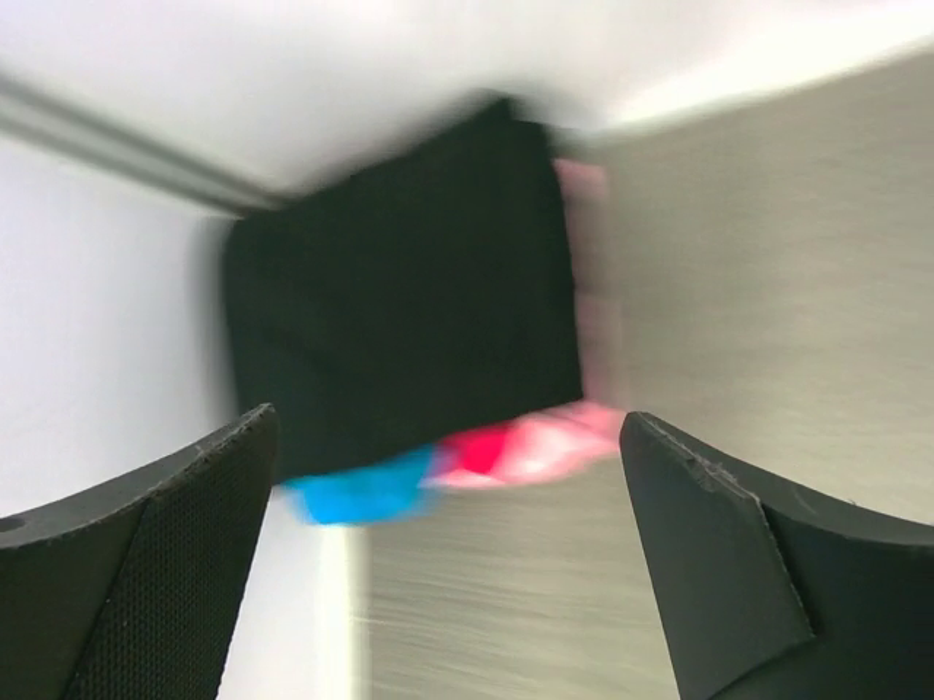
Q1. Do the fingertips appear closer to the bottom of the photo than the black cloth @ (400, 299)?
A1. Yes.

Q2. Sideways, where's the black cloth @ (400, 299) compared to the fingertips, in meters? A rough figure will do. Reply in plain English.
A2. For the black cloth @ (400, 299): 0.04m to the left.

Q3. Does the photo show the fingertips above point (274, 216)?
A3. No.

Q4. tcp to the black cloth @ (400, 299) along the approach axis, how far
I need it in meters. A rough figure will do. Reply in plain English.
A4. It's 0.18m.

